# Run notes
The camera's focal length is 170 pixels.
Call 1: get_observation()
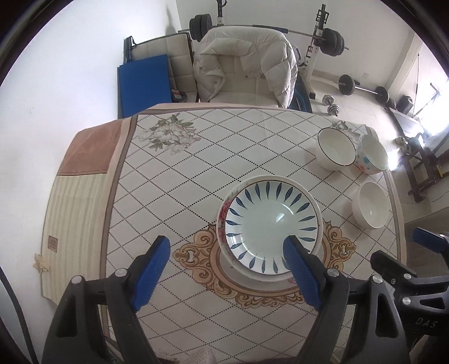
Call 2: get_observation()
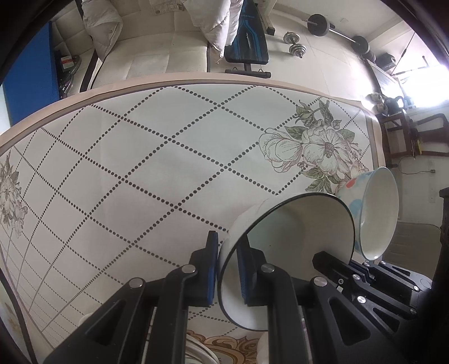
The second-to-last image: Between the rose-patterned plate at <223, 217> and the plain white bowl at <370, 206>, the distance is 15.5 inches.
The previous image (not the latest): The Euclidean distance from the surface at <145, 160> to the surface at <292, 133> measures 15.9 inches.
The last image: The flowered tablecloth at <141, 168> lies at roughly 6.1 inches from the camera.
